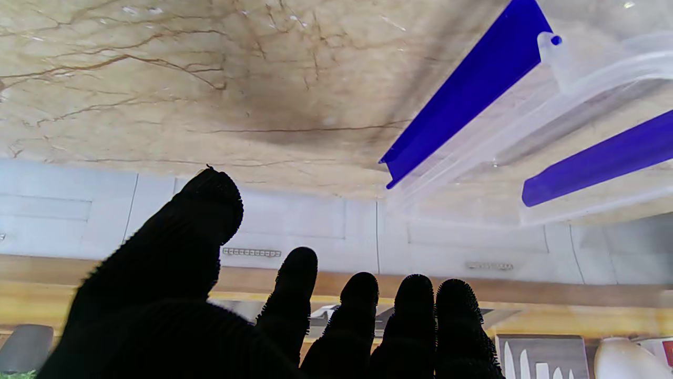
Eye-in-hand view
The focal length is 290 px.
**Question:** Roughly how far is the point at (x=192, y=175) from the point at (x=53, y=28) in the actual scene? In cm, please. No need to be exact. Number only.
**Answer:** 23

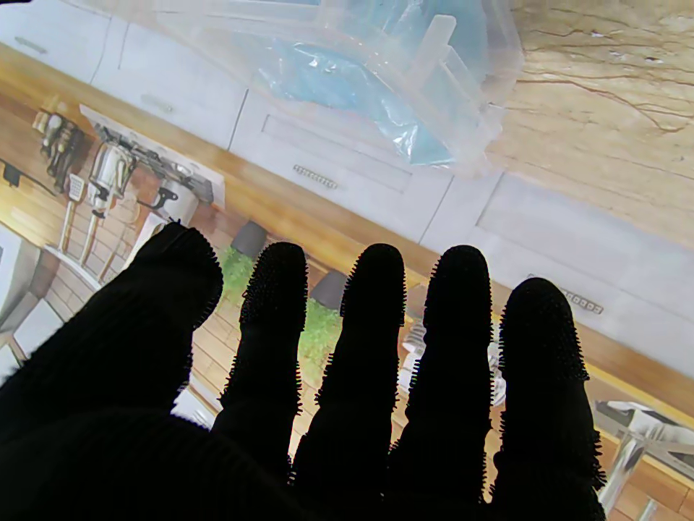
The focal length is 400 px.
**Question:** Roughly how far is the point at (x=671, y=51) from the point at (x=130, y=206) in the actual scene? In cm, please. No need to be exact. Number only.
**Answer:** 75

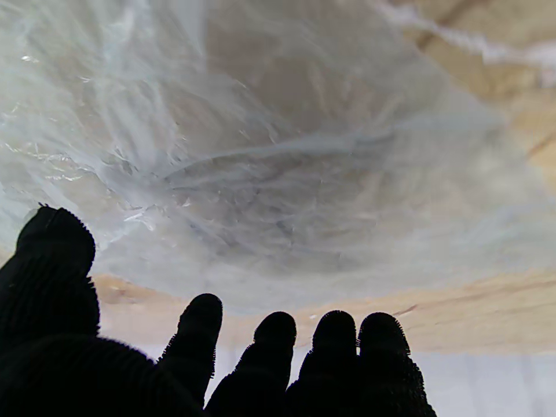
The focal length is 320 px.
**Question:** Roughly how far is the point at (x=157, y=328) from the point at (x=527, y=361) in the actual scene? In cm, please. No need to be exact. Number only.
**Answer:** 48

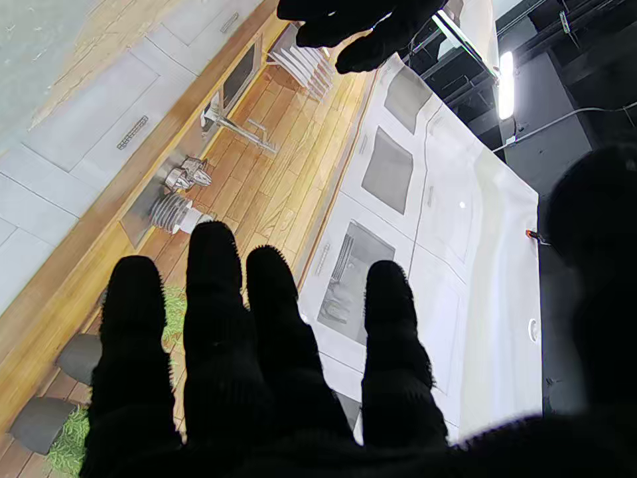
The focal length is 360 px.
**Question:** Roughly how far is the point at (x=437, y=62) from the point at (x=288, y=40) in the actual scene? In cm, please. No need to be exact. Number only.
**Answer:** 388

